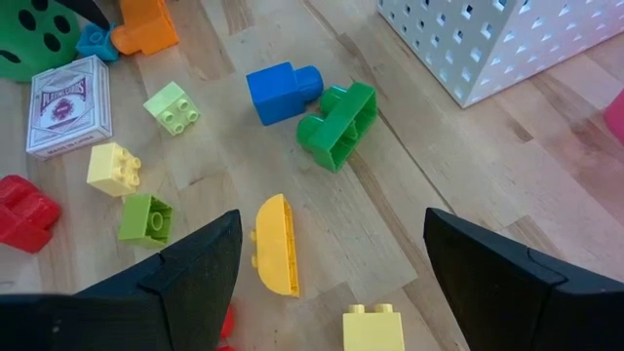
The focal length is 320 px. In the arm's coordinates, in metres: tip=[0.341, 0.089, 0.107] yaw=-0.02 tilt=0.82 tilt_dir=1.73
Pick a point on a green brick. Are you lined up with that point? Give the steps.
Green brick: at (339, 124)
Going straight down, the gripper lands at: (361, 274)
Gap right in the image: about -0.007 m
Gap up in the image: about 0.100 m
Image right, in the arm's axes = (cos(yaw), sin(yaw)) = (cos(-0.02), sin(-0.02)) = (1.000, -0.020)
Image up, in the arm's axes = (-sin(yaw), cos(yaw)) = (0.020, 1.000)
Move = gap right * image right + gap up * image up = -0.007 * (1.000, -0.020) + 0.100 * (0.020, 1.000) = (-0.005, 0.100) m
New position = tip + move = (0.341, 0.089) + (-0.005, 0.100) = (0.336, 0.189) m
Distance to move = sqrt((-0.005)^2 + 0.100^2) = 0.100 m
Lined up (within 0.02 m)? 0.100 >= 0.02, so no
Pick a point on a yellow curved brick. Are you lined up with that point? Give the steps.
Yellow curved brick: at (276, 247)
Going straight down, the gripper lands at: (361, 274)
Gap right in the image: about -0.049 m
Gap up in the image: about 0.014 m
Image right, in the arm's axes = (cos(yaw), sin(yaw)) = (cos(-0.02), sin(-0.02)) = (1.000, -0.020)
Image up, in the arm's axes = (-sin(yaw), cos(yaw)) = (0.020, 1.000)
Move = gap right * image right + gap up * image up = -0.049 * (1.000, -0.020) + 0.014 * (0.020, 1.000) = (-0.049, 0.015) m
New position = tip + move = (0.341, 0.089) + (-0.049, 0.015) = (0.292, 0.104) m
Distance to move = sqrt((-0.049)^2 + 0.015^2) = 0.051 m
Lined up (within 0.02 m)? 0.051 >= 0.02, so no
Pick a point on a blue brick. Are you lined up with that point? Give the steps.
Blue brick: at (281, 92)
Going straight down, the gripper lands at: (361, 274)
Gap right in the image: about -0.052 m
Gap up in the image: about 0.133 m
Image right, in the arm's axes = (cos(yaw), sin(yaw)) = (cos(-0.02), sin(-0.02)) = (1.000, -0.020)
Image up, in the arm's axes = (-sin(yaw), cos(yaw)) = (0.020, 1.000)
Move = gap right * image right + gap up * image up = -0.052 * (1.000, -0.020) + 0.133 * (0.020, 1.000) = (-0.049, 0.134) m
New position = tip + move = (0.341, 0.089) + (-0.049, 0.134) = (0.292, 0.223) m
Distance to move = sqrt((-0.049)^2 + 0.134^2) = 0.143 m
Lined up (within 0.02 m)? 0.143 >= 0.02, so no
